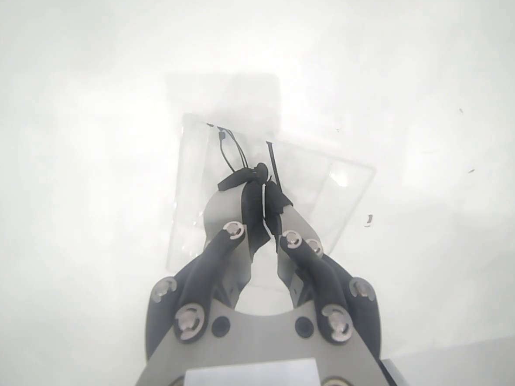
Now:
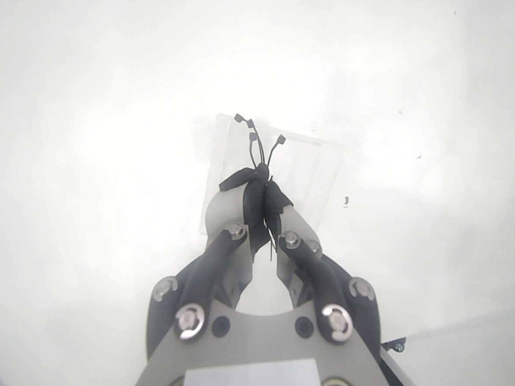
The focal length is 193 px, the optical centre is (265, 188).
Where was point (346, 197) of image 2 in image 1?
[370, 215]
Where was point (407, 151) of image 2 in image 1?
[457, 162]
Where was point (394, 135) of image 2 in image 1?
[444, 141]
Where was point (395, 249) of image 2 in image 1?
[419, 271]
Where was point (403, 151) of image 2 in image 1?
[451, 161]
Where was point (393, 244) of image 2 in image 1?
[418, 266]
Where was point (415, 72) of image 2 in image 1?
[490, 54]
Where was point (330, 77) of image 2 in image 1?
[371, 57]
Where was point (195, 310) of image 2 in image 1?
on the gripper
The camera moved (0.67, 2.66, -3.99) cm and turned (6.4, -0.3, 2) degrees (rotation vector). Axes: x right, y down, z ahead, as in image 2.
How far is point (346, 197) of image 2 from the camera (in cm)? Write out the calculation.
Same point in image 1: (370, 215)
Lens distortion: small
Without the rotation = (370, 215) rotated by (-6.4, 0.3, -2) degrees = (375, 234)
Disparity in y = 234 - 197 = 37 px
Pixels from centre = 234 - 188 = 46 px
Depth = (focal length * move down - pixels from centre * move ahead) / disparity = (193 * 2.66 - 46 * (-3.99)) / 37 = (513.38 - (-183.54)) / 37 = 696.92 / 37 = 18.8 cm
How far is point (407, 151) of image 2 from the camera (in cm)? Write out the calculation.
Same point in image 1: (457, 162)
Lens distortion: small
Without the rotation = (457, 162) rotated by (-6.4, 0.3, -2) degrees = (456, 177)
Disparity in x = 456 - 407 = 49 px
Pixels from centre = 456 - 265 = 191 px
Depth = (focal length * move right - pixels from centre * move ahead) / disparity = (193 * 0.67 - 191 * (-3.99)) / 49 = (129.31 - (-762.09)) / 49 = 891.4 / 49 = 18.2 cm
